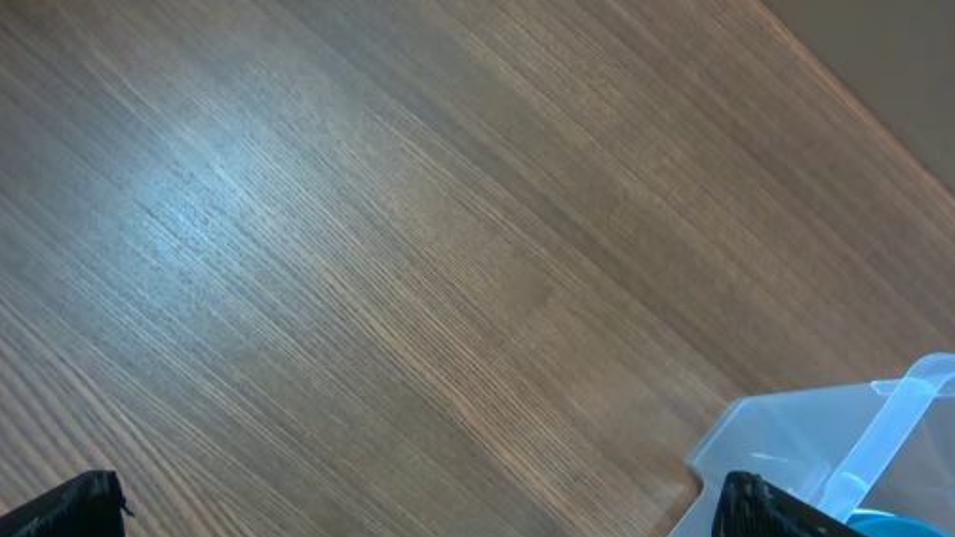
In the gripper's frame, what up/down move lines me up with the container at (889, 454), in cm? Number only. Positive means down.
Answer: 10.5
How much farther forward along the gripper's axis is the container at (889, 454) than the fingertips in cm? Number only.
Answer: 12.8
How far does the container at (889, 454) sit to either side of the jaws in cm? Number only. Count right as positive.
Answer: 19.6
